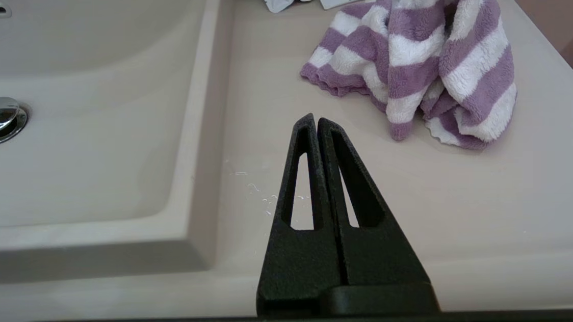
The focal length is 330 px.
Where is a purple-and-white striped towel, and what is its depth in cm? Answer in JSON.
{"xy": [421, 57], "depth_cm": 26.5}
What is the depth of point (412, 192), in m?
0.272
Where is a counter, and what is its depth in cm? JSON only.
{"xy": [477, 199], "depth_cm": 26.5}
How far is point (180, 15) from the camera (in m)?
0.404
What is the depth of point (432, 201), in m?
0.266
